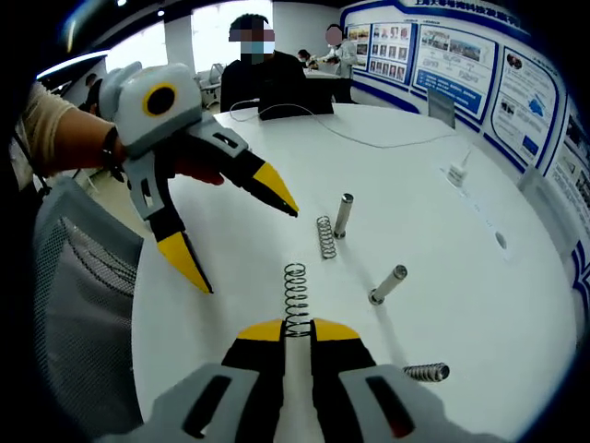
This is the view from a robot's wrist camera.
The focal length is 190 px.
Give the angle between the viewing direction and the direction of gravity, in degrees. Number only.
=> 41
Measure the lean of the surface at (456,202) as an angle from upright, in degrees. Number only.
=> 90
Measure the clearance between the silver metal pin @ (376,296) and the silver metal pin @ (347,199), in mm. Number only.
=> 71
